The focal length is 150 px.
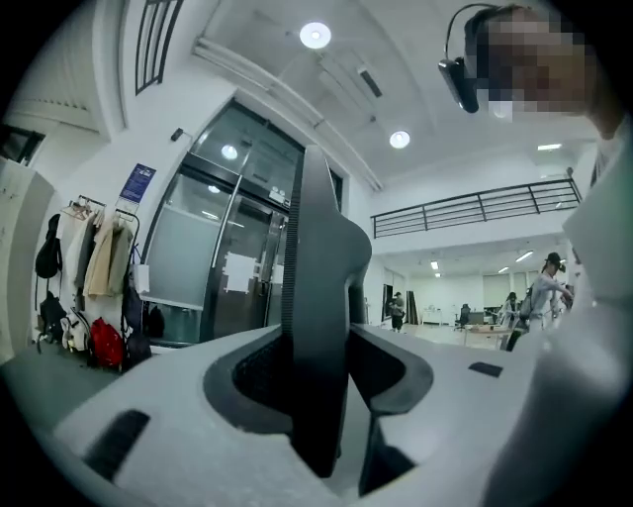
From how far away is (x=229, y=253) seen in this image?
209.4 centimetres

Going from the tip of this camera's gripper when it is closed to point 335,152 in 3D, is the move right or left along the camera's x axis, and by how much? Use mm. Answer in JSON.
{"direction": "right", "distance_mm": 541}

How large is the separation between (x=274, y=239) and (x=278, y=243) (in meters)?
0.108

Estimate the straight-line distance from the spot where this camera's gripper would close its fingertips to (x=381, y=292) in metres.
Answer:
5.458

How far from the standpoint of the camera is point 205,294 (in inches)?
68.16

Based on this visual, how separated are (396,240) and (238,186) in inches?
160.77

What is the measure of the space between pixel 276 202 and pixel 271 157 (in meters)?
1.129

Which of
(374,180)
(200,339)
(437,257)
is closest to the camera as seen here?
(200,339)

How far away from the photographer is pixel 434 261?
416.0 cm

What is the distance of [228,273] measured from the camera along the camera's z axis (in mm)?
2047

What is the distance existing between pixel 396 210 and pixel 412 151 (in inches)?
73.92

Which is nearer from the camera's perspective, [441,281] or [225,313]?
[225,313]

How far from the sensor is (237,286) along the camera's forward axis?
83.53 inches

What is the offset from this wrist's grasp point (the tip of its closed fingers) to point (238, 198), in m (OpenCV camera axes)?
(-1.319, -0.929, 2.157)

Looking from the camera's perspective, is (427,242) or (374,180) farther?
(374,180)

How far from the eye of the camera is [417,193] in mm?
3935

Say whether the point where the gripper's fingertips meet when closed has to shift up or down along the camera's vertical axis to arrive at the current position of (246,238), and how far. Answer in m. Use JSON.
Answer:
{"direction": "up", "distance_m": 0.258}

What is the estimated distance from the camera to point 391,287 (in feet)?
19.915

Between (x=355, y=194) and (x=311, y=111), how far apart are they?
2.662 m

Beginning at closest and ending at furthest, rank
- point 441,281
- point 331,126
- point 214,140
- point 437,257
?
point 214,140, point 331,126, point 437,257, point 441,281

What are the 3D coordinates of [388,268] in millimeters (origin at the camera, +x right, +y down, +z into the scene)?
(3124, 802, 6154)

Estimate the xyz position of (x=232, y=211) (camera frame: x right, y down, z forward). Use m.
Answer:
(-1.354, -0.632, 2.182)

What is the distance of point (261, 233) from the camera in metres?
2.515

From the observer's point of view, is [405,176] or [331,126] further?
[405,176]

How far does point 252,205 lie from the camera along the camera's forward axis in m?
2.434

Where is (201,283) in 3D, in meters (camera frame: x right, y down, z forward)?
(-1.628, 0.467, 1.770)

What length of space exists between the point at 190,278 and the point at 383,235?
191.42 inches
